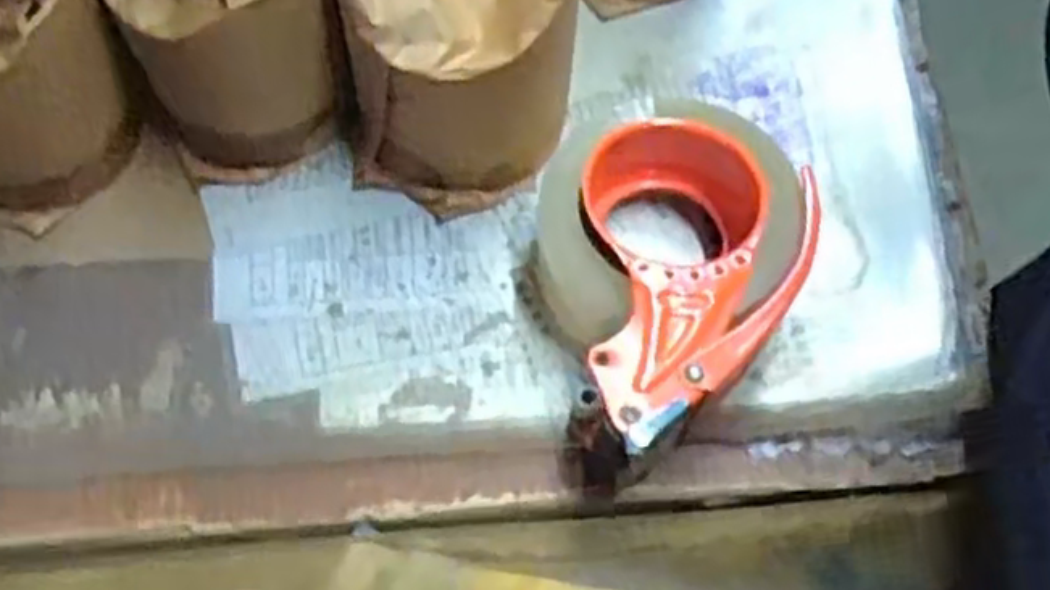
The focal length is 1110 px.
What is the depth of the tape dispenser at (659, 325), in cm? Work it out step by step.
Edges: (615, 123), (613, 496)
Real span ≈ 16.5 cm
Span in pixels = sqrt((615 - 613)^2 + (496 - 123)^2) = 373 px
Depth = focal length * real span / span in pixels = 1110 * 16.5 / 373 = 49.1 cm
